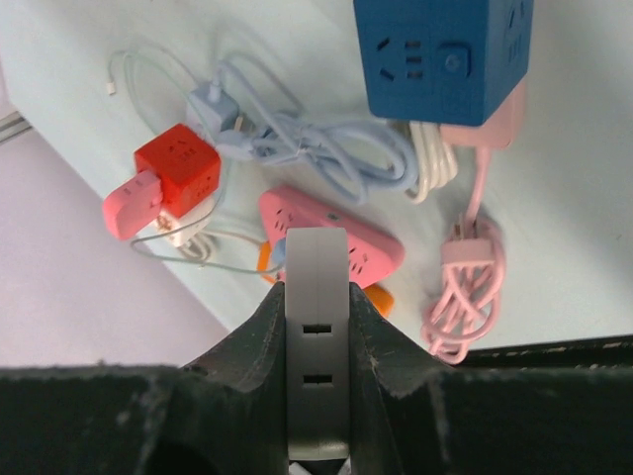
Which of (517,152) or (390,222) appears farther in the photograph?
(390,222)

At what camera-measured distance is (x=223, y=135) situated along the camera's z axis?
1.301 ft

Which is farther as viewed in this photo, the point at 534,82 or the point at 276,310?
the point at 534,82

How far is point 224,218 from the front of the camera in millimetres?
568

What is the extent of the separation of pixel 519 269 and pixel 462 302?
2.01 inches

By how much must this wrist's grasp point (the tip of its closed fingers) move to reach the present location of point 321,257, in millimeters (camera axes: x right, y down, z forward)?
(0, -13, -41)

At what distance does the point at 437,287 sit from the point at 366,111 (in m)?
0.179

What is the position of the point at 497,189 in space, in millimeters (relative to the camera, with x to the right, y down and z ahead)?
(128, -34, 298)

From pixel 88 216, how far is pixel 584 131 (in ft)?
2.922

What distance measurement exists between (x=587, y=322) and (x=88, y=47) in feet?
1.934

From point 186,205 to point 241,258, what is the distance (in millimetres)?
195

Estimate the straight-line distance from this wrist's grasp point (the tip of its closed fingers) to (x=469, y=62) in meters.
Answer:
0.108

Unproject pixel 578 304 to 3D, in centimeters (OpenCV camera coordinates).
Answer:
(19.8, 5.0, 31.6)

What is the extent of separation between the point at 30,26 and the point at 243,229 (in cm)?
38.7

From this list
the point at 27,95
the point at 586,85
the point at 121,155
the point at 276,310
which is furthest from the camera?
the point at 27,95

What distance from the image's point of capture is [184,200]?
0.420m

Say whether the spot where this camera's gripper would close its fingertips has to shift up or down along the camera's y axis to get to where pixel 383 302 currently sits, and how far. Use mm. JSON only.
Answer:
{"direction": "down", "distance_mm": 50}

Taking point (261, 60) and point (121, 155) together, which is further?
point (121, 155)

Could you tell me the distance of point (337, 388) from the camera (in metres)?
0.105

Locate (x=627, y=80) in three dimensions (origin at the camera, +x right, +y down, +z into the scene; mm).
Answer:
(159, -80, 214)

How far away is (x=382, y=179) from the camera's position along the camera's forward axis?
295 millimetres

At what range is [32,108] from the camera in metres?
0.734

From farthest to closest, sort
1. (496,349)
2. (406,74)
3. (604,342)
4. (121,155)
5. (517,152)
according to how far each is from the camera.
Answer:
(121,155), (496,349), (604,342), (517,152), (406,74)

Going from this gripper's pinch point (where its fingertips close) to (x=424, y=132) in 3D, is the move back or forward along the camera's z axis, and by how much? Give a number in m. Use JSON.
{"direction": "forward", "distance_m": 0.111}

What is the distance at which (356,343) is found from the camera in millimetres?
94

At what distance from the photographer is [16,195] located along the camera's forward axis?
82.5 centimetres

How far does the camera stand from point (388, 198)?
0.366 meters
